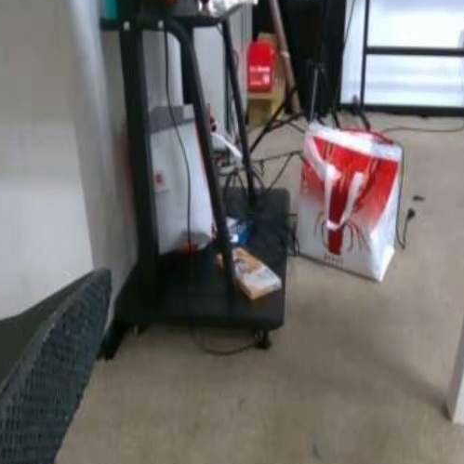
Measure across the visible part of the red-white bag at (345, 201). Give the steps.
Actual size ≈ 29.1 cm
Opposite edges: (299, 197), (398, 207)
Apparent size = √((398 - 299)² + (207 - 197)²) = 100 px
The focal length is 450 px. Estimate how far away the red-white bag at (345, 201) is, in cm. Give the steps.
Distance = focal length × actual size / apparent size = 450 × 29.1 / 100 = 130.9 cm
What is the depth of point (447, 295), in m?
1.297
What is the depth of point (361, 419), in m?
0.937
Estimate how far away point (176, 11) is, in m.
0.942
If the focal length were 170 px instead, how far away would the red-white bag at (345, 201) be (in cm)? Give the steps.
Distance = focal length × actual size / apparent size = 170 × 29.1 / 100 = 49.5 cm
